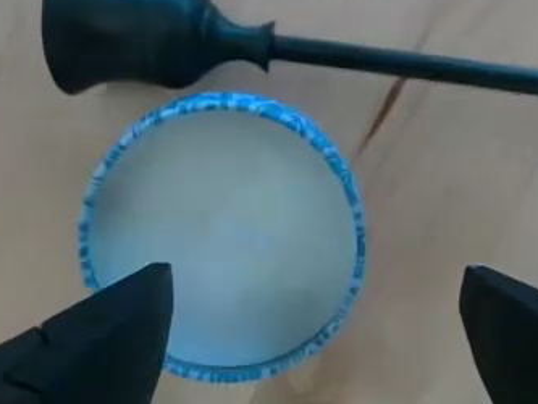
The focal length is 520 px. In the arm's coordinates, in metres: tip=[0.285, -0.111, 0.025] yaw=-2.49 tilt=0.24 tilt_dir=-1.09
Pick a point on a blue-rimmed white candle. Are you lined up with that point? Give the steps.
Blue-rimmed white candle: pixel (222, 215)
Spot straight below the gripper: (313, 284)
Error right in the picture ≈ -0.020 m
Error up in the picture ≈ 0.014 m
Picture right, in the arm's axes = (cos(yaw), sin(yaw)) = (cos(-2.49), sin(-2.49)) = (-0.795, -0.606)
Picture up, in the arm's axes = (-sin(yaw), cos(yaw)) = (0.606, -0.795)
Move = error right × picture right + error up × picture up = -0.020 × (-0.795, -0.606) + 0.014 × (0.606, -0.795) = (0.024, 0.001) m
Goal = tip + move = (0.285, -0.111) + (0.024, 0.001) = (0.309, -0.110) m
Length of the move = √(0.024² + 0.001²) = 0.024 m
Lined up (within 0.02 m)? 0.024 ≥ 0.02, so no
